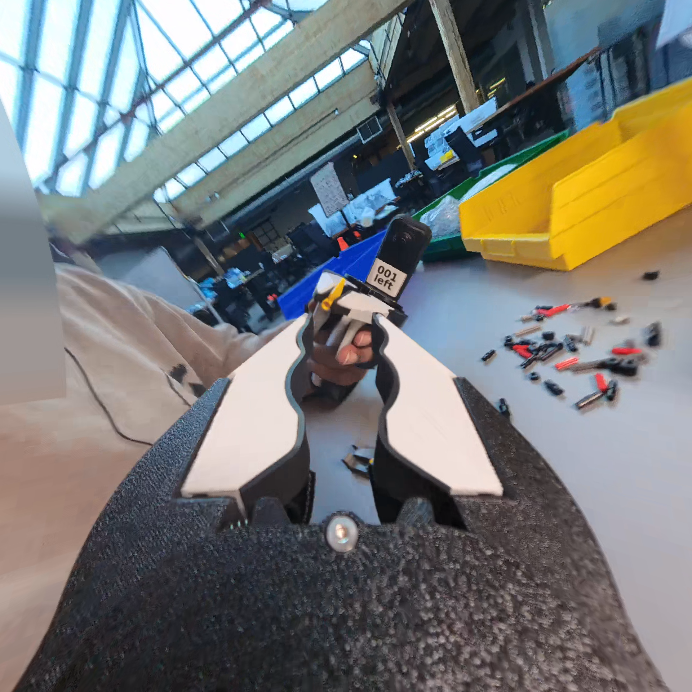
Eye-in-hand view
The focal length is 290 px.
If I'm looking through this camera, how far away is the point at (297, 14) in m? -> 4.65 m
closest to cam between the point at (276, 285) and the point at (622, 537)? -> the point at (622, 537)
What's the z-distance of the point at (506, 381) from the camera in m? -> 0.25 m
